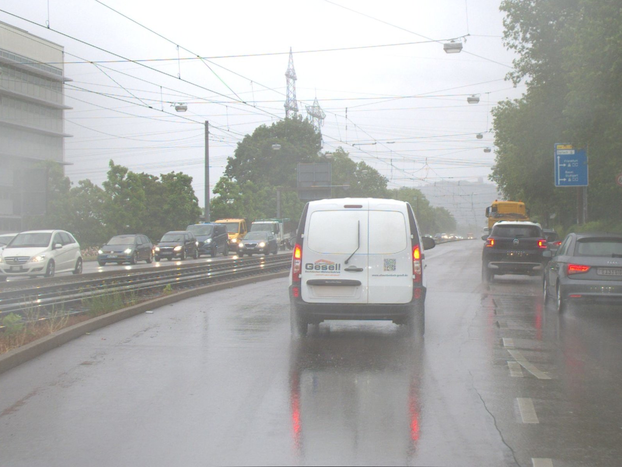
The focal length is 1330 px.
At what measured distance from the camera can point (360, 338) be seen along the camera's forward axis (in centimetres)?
1620

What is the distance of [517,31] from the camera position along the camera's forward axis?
5581 cm

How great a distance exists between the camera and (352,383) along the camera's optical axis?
53.3 feet

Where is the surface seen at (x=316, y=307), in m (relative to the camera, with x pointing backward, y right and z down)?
(-16.31, 0.07, 0.90)

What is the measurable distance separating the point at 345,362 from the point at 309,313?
75 cm

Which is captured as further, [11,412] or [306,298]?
[306,298]

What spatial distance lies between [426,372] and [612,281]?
234 inches

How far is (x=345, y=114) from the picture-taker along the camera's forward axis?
16.2 meters

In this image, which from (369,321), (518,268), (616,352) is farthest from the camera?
(518,268)

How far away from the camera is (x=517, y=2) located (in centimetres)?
5852

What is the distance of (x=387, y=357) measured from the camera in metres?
16.2

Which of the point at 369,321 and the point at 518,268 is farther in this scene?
the point at 518,268

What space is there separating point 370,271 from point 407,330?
916 millimetres

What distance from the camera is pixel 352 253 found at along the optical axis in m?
16.3

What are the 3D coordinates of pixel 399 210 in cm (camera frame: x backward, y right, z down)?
(-1631, 108, -28)

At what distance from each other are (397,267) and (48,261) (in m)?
27.8

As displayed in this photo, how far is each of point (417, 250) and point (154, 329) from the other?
4465 mm

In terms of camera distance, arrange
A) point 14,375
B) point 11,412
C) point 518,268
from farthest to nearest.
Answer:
1. point 518,268
2. point 14,375
3. point 11,412

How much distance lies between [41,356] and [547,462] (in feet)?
22.7

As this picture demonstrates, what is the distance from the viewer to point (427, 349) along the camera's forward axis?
15.8 meters

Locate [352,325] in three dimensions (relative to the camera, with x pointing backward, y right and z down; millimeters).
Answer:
(-16322, 505, 1120)

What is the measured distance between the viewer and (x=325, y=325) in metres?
16.3

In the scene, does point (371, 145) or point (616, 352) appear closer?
point (371, 145)
